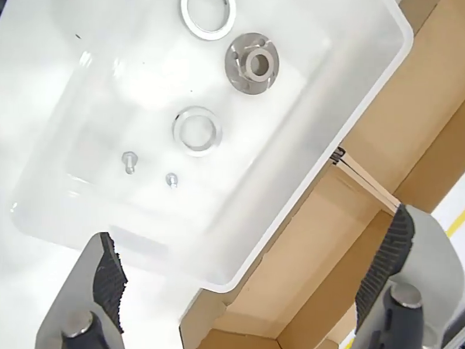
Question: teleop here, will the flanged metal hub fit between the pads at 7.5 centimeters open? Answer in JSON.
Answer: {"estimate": true}

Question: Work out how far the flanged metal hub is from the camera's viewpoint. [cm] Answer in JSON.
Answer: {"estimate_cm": 26.4}

